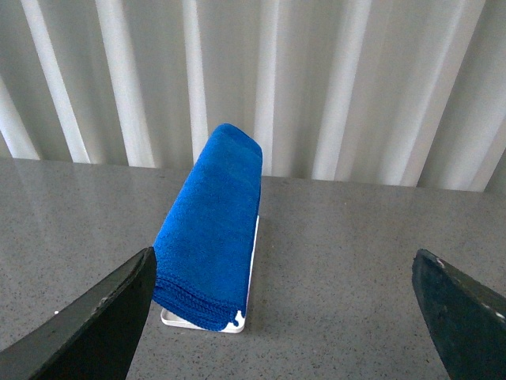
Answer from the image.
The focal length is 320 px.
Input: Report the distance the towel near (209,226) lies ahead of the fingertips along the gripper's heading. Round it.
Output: ~0.19 meters
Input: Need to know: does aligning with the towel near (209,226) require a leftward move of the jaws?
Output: Yes
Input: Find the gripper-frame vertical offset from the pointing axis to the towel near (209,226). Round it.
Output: Down by 0.12 meters
